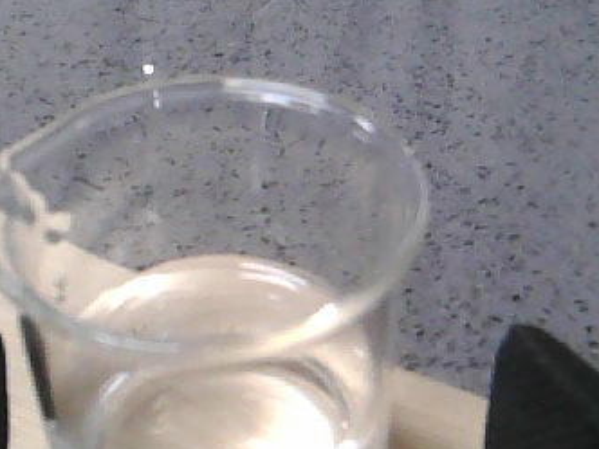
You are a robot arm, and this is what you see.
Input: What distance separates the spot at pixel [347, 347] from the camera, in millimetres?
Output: 166 mm
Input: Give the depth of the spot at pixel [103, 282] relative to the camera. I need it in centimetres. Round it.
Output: 18 cm
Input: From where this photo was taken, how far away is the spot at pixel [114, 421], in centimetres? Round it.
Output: 14 cm
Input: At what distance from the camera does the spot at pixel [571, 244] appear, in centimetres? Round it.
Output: 22 cm
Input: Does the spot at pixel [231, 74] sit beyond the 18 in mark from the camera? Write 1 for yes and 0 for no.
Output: 0
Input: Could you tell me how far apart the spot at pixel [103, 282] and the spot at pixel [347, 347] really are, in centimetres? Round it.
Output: 5 cm
